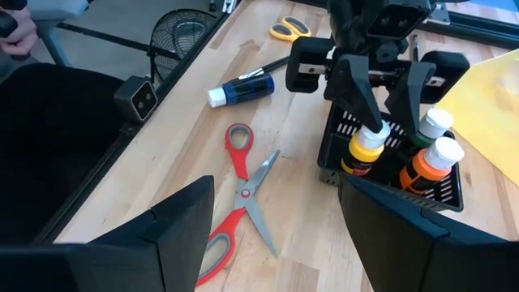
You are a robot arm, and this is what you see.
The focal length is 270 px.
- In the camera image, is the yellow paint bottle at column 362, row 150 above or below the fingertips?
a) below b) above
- b) above
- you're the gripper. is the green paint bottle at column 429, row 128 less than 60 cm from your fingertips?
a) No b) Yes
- b) Yes
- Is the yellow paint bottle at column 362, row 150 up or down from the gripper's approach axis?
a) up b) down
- b) down
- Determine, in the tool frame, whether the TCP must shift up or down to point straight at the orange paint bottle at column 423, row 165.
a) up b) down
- b) down
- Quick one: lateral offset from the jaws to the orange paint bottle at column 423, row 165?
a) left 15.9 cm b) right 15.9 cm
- b) right 15.9 cm
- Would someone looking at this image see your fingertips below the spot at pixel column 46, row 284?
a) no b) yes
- a) no
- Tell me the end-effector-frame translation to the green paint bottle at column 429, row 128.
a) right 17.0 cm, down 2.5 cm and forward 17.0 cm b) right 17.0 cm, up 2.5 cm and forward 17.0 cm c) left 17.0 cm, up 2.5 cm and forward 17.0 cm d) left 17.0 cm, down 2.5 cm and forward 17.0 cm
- a) right 17.0 cm, down 2.5 cm and forward 17.0 cm
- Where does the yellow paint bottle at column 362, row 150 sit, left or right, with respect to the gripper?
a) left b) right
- b) right
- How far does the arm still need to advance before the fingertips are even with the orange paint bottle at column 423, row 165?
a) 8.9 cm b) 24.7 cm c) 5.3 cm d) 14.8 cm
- d) 14.8 cm
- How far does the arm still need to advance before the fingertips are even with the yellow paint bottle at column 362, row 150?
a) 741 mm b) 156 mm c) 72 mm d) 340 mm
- b) 156 mm
